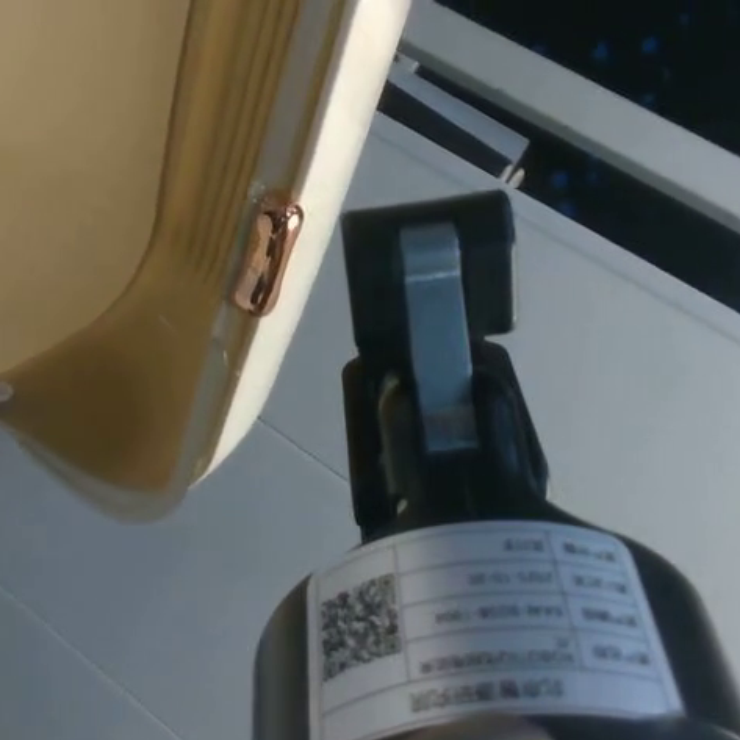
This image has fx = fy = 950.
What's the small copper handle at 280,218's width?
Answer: 0.5 inches, roughly.
